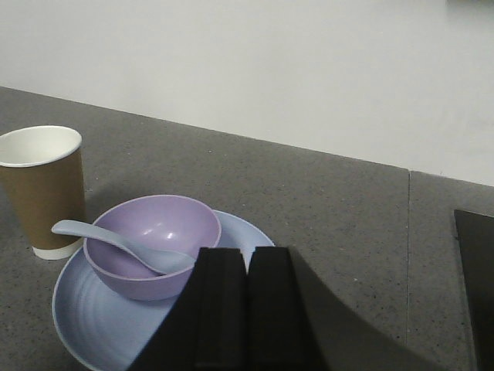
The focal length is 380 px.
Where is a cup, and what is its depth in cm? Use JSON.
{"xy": [42, 192], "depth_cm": 38.2}
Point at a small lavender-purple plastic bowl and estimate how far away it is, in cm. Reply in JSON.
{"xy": [165, 222], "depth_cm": 44.5}
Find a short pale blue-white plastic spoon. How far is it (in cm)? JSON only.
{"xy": [165, 262], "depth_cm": 41.2}
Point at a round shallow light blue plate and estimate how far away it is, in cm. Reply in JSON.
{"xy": [103, 328], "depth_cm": 34.4}
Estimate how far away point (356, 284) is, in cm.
41.9
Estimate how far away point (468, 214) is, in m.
0.540
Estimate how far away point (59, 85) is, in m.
0.846
